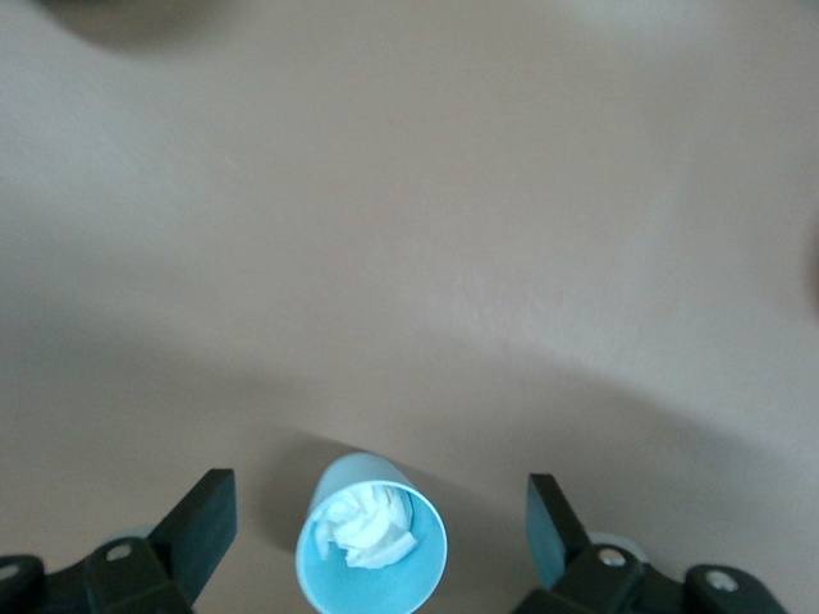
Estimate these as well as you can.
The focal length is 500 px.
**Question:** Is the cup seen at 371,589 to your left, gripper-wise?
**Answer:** yes

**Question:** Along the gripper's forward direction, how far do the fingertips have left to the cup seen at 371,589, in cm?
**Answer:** About 13.4 cm, forward only.

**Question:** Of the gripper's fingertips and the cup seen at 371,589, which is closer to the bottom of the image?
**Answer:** The cup seen at 371,589 is closer to the bottom edge than the gripper's fingertips.

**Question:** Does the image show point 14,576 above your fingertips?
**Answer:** No.

